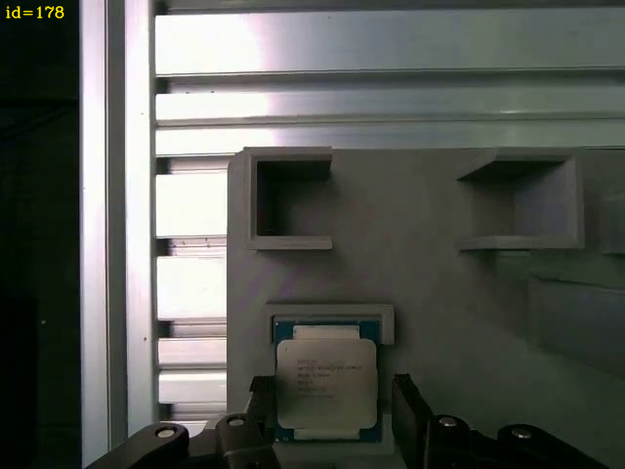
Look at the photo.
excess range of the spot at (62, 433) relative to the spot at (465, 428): 90 centimetres
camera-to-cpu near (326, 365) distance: 17 centimetres
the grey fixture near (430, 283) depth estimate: 18 centimetres
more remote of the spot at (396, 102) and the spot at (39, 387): the spot at (39, 387)
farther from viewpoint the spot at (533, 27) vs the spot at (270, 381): the spot at (533, 27)
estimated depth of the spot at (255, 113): 19 centimetres
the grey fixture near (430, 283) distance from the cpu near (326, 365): 6 centimetres
